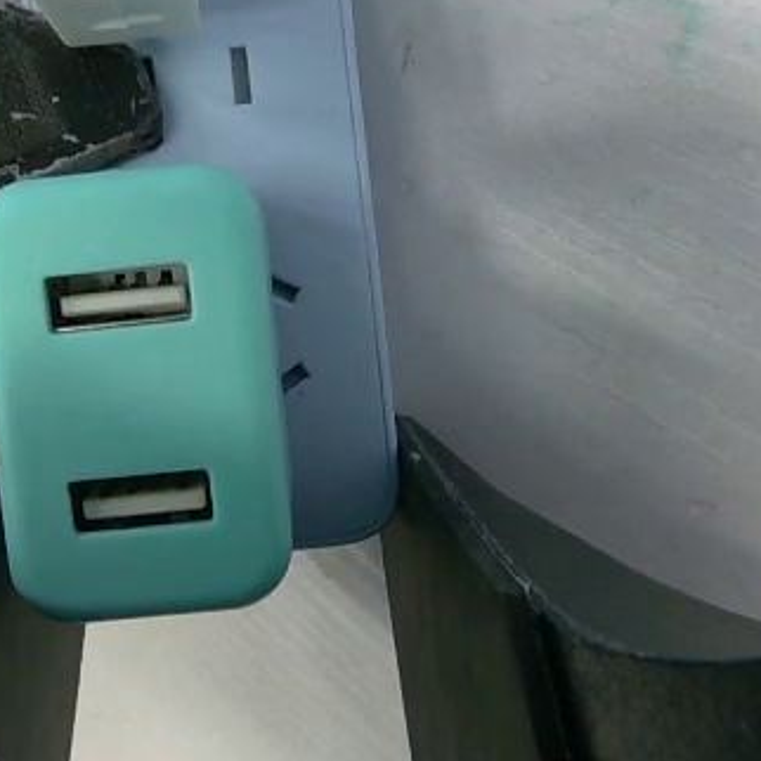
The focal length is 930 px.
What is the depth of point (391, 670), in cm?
6.7
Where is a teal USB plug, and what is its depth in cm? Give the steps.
Pixel: (128, 346)
Endpoints: (110, 171), (159, 612)
Apparent span = √((159 − 110)² + (612 − 171)²) = 444 px
Actual span ≈ 4.1 cm
Depth = focal length × actual span / apparent span = 930 × 4.1 / 444 = 8.6 cm
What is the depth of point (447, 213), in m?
0.142
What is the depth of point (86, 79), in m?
0.121
